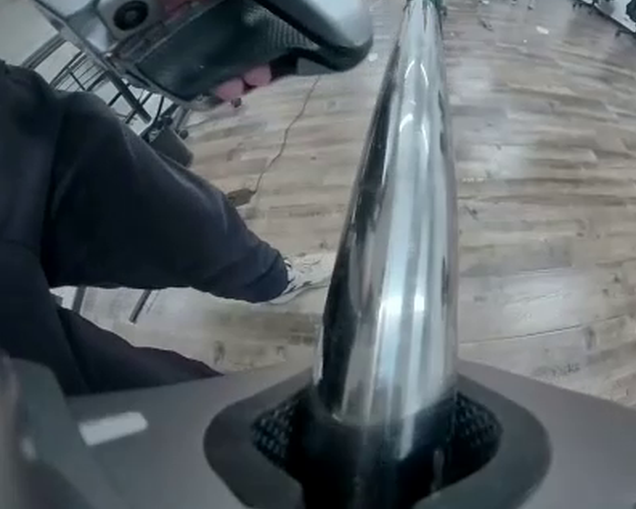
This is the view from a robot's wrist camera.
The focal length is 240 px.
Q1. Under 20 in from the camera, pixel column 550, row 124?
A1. No.

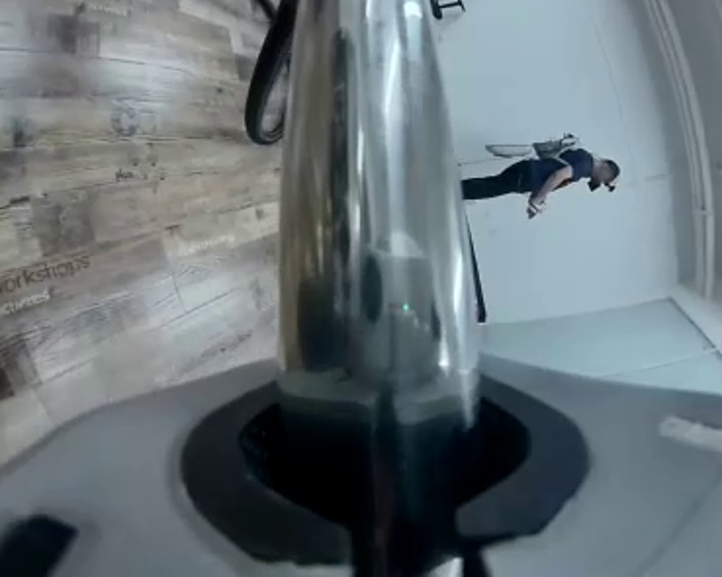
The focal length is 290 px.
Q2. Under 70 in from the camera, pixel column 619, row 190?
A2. No.

